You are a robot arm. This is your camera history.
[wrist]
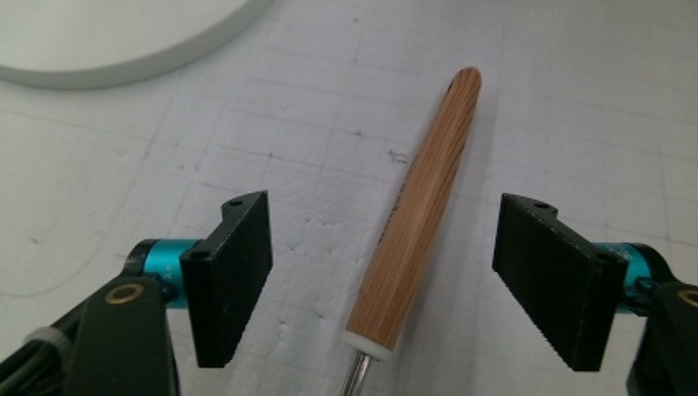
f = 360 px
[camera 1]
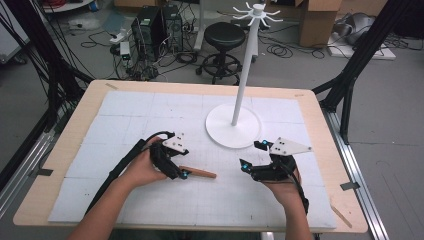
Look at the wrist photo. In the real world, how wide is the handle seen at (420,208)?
0.7 inches.

